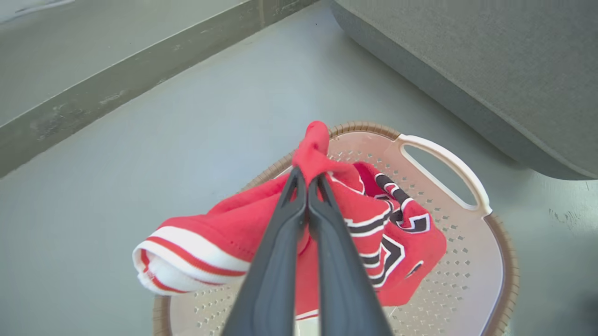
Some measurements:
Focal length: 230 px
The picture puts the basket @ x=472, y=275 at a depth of 22.5 cm.
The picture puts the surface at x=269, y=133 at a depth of 41.0 cm.
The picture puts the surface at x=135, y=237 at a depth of 32.0 cm.
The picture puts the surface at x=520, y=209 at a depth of 37.7 cm.
